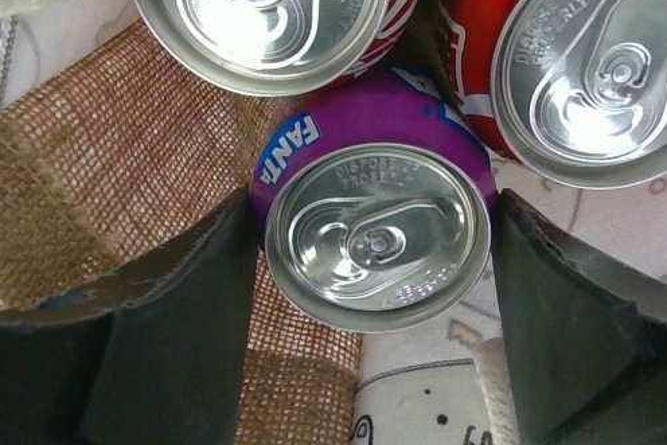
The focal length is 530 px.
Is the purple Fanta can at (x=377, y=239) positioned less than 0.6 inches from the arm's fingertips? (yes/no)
No
